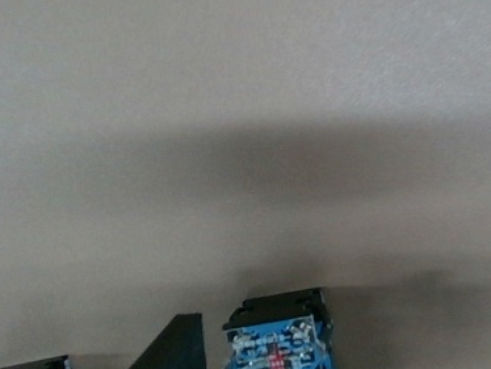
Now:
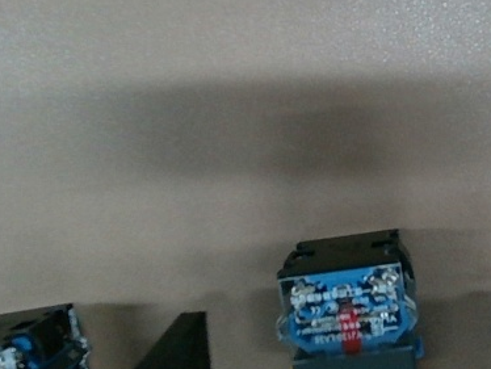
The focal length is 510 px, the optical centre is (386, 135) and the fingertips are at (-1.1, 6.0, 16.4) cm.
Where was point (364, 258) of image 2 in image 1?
[288, 312]
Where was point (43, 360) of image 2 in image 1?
out of view
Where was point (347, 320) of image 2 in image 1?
[274, 360]
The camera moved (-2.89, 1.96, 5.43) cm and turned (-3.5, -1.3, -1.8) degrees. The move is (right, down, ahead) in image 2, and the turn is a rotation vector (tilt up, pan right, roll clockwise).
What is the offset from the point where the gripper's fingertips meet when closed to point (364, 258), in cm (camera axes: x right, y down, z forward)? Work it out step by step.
Same point in image 1: (288, 312)
Lens distortion: small
Corrected for the turn = (288, 312) rotated by (3.5, 1.3, 1.8) degrees = (297, 274)
Disparity in x = 297 - 364 = -67 px
Pixels from centre = 297 - 386 = -89 px
Depth = (focal length · move right - pixels from centre · move ahead) / disparity = (510 · (-2.89) - (-89) · 5.43) / (-67) = (-1473.9 - (-483.27)) / (-67) = -990.63 / (-67) = 14.8 cm
Right of the camera = (x - centre x) · depth / focal length = (364 - 386) · 14.8 / 510 = -0.6 cm
Down from the camera = (y - centre y) · depth / focal length = (258 - 135) · 14.8 / 510 = 3.6 cm
From the fingertips = (right, down, depth) - fingertips = (-0.6, 3.6, 14.8) - (-1.1, 6.0, 16.4) = (0.5, -2.4, -1.6) cm
Would the fingertips close on that exact spot? no
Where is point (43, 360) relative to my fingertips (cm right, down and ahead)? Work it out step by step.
Same point in image 1: out of view, so can't triangulate
Estimated depth ≈ 15.1 cm
Right of the camera = (x - centre x) · depth / focal length = (43 - 386) · 15.1 / 510 = -10.2 cm
Down from the camera = (y - centre y) · depth / focal length = (360 - 135) · 15.1 / 510 = 6.7 cm
From the fingertips = (right, down, depth) - fingertips = (-10.2, 6.7, 15.1) - (-1.1, 6.0, 16.4) = (-9.1, 0.7, -1.3) cm
Would the fingertips close on that exact spot? no
